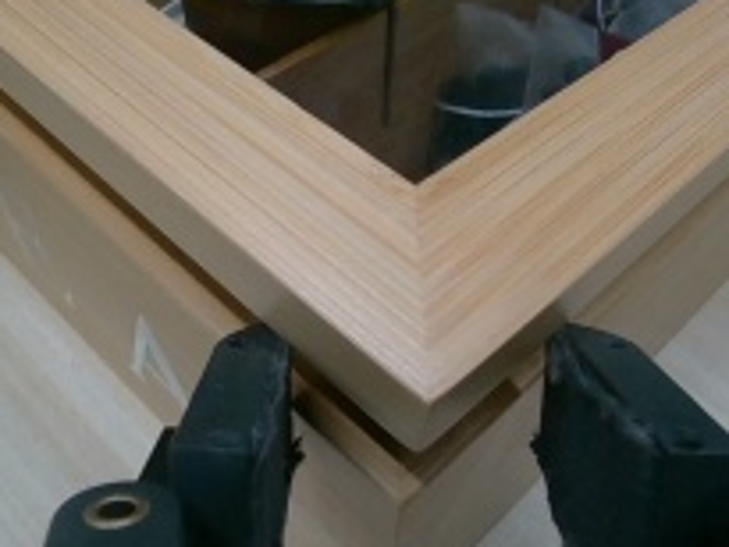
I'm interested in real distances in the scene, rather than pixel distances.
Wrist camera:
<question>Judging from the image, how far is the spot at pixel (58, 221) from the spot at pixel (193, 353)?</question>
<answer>0.048 m</answer>
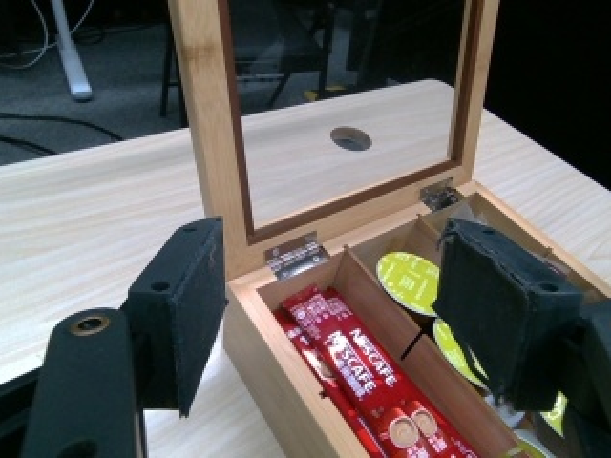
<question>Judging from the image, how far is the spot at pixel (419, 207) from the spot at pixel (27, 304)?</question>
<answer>0.284 m</answer>
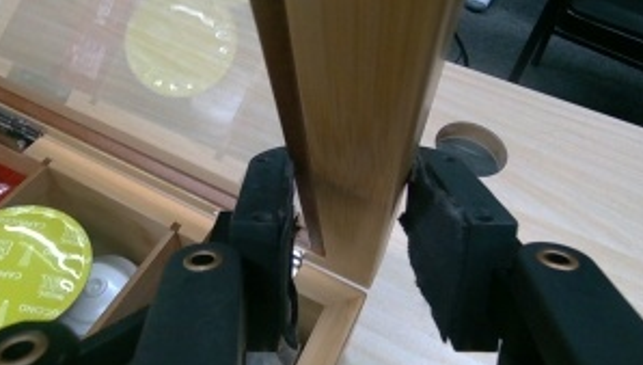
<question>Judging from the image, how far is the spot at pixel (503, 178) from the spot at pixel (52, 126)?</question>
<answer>0.266 m</answer>
